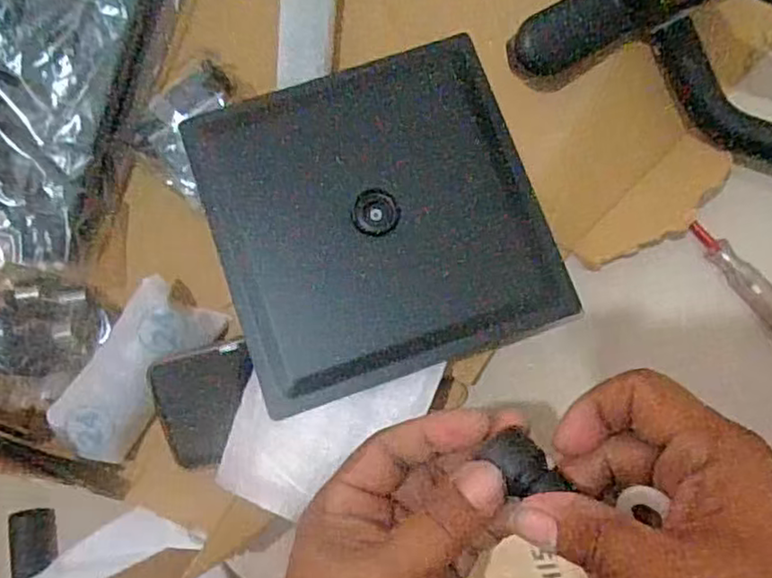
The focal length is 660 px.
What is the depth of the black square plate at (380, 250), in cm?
40.1
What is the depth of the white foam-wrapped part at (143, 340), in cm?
43.2
